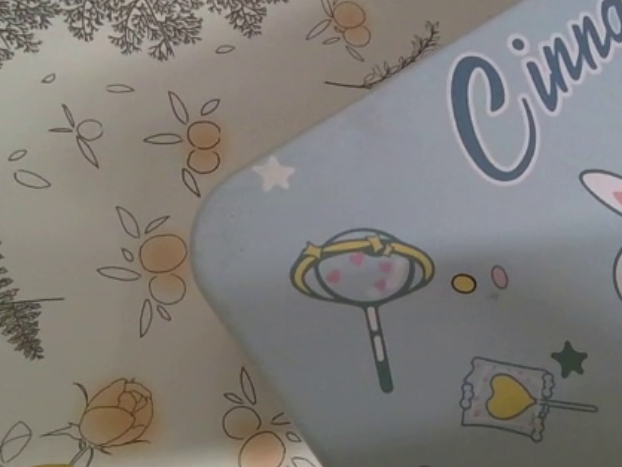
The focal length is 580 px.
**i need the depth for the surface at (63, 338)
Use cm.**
15.7 centimeters

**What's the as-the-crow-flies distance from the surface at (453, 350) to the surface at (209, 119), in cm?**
11.5 centimeters

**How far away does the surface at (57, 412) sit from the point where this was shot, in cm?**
15.2 centimeters

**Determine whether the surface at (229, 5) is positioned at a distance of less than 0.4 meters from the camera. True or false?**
True

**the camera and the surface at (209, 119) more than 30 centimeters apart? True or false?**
False

